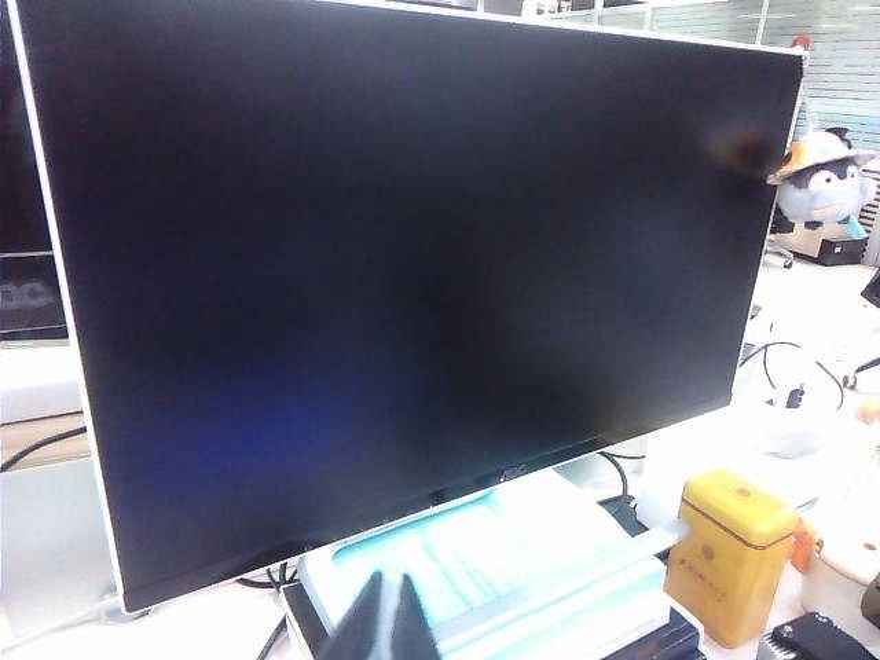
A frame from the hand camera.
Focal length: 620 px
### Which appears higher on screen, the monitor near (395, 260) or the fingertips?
The monitor near (395, 260).

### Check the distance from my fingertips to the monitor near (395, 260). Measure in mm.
~280 millimetres.

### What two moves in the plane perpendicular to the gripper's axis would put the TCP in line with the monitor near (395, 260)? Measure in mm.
26 millimetres left, 60 millimetres down.

